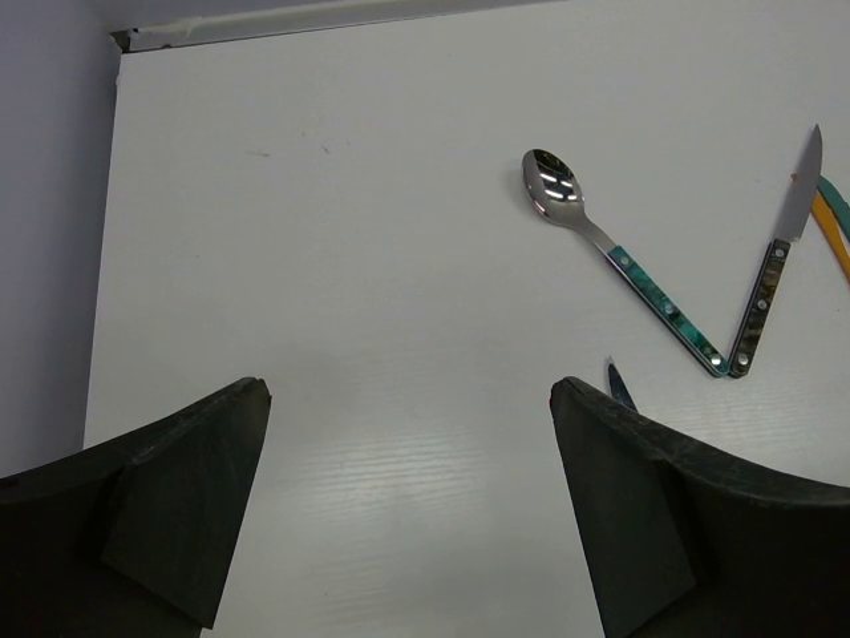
Which direction, left or right, is a sideways-moving arm going if it passes over the steel knife @ (804,180) before the teal-patterned handle @ (635,275)? left
If the arm slides the steel knife @ (804,180) to the right in the image, does that move it toward or away from the spoon @ (553,186)? away from
If you stood in front of the camera, facing it, which way, left or right, would you turn your head to look straight at the spoon @ (553,186)? left
If the gripper needs to retreat from the teal-patterned handle @ (635,275), does it go left or right from the camera's viewpoint? left
